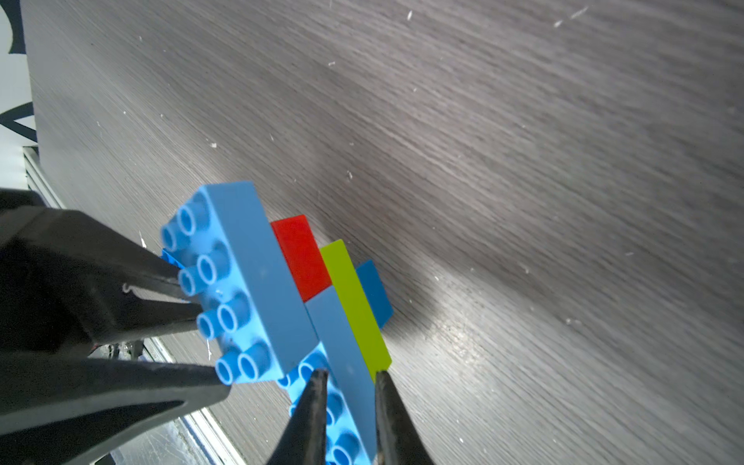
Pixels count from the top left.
What's the end-to-end length of the blue end brick seen at (218, 235) (inches)?
=> 2.4 inches
Tell me how wide the blue end brick seen at (218, 235) is. Answer in inches.
=> 1.3 inches
Guess how far the lime green brick seen at (352, 286) is from the lens. Answer in inches.
=> 4.7 inches
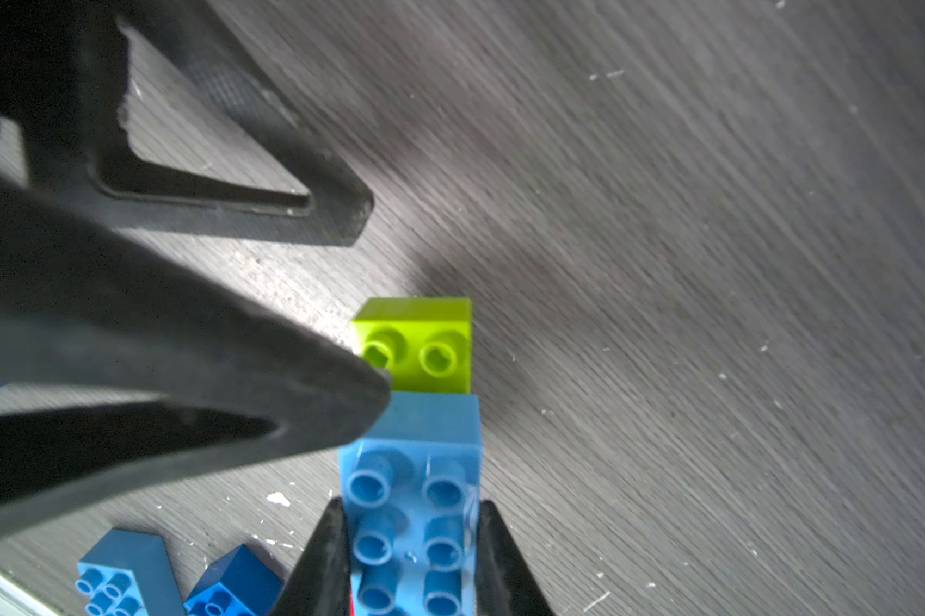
Tell me how wide the lime green brick seen at (412, 333) is. Answer in inches.
=> 1.1 inches
Guess how far the lime green brick seen at (412, 333) is from the lens. Answer in inches.
=> 3.4 inches
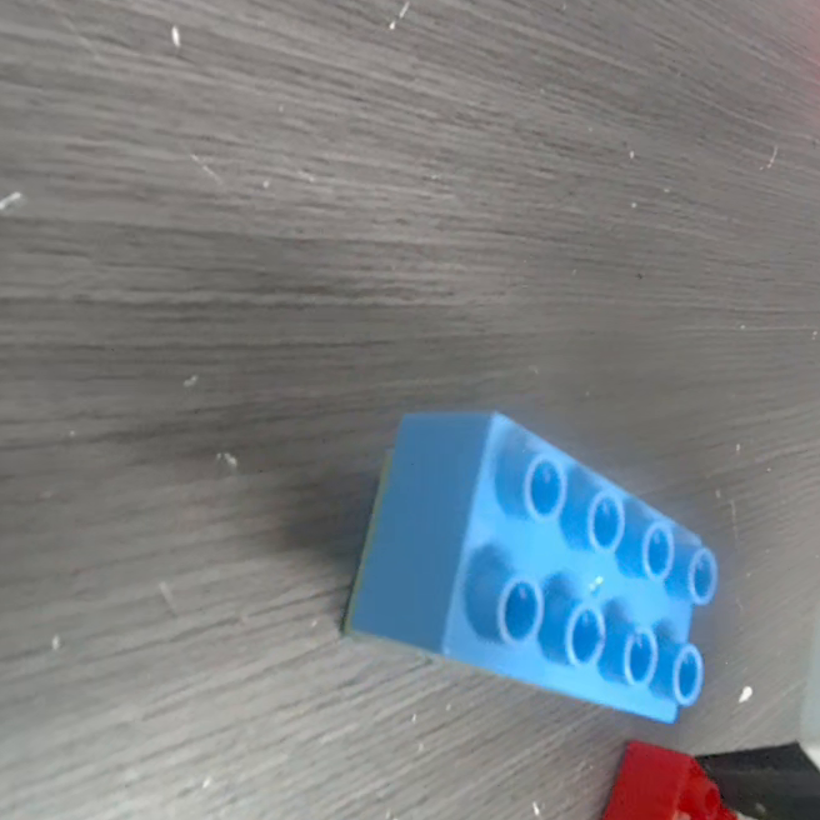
Tell me how wide the top blue brick seen at (520, 571) is. Answer in inches.
=> 1.2 inches
Guess how far the top blue brick seen at (520, 571) is from the lens. Answer in inches.
=> 4.6 inches
